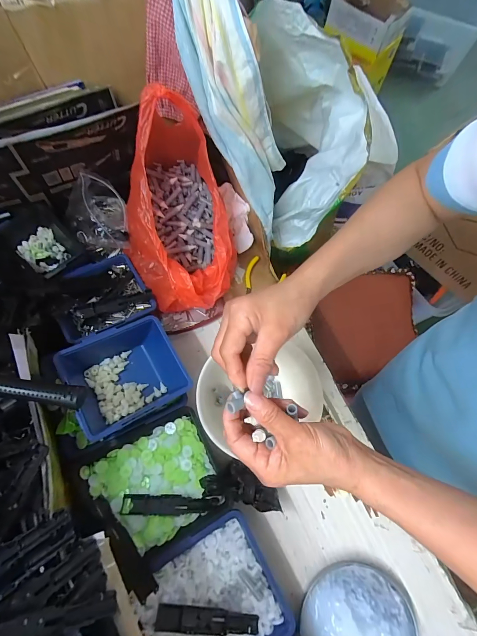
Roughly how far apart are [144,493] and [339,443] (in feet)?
0.93

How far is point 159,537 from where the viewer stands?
38.4cm

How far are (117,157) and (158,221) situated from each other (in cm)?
12.0

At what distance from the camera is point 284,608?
0.38 meters

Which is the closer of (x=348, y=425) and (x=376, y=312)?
(x=348, y=425)

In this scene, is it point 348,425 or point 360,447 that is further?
point 348,425

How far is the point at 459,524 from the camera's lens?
23.1 centimetres

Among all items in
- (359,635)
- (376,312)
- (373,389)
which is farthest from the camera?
(376,312)

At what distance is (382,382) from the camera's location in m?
0.60

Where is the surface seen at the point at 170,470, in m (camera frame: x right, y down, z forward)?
(-0.092, 0.207, 0.426)

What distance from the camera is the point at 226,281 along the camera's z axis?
520mm

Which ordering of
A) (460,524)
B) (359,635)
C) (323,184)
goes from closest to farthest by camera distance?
(460,524), (359,635), (323,184)

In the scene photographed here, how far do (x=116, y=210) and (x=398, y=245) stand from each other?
475 millimetres

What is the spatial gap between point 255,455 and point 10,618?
0.24 m

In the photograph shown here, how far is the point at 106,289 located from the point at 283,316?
1.196 ft

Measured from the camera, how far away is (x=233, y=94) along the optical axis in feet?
1.34

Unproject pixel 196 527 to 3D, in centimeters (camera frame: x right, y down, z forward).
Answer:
(-5.2, 26.2, 39.2)

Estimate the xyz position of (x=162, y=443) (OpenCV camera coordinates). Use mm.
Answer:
(-104, 170, 426)

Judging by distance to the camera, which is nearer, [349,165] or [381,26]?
[349,165]

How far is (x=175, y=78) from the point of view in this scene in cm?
45.3

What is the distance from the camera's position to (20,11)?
1.180ft

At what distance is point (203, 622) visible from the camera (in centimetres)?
35.4

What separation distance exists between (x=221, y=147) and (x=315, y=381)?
382 mm
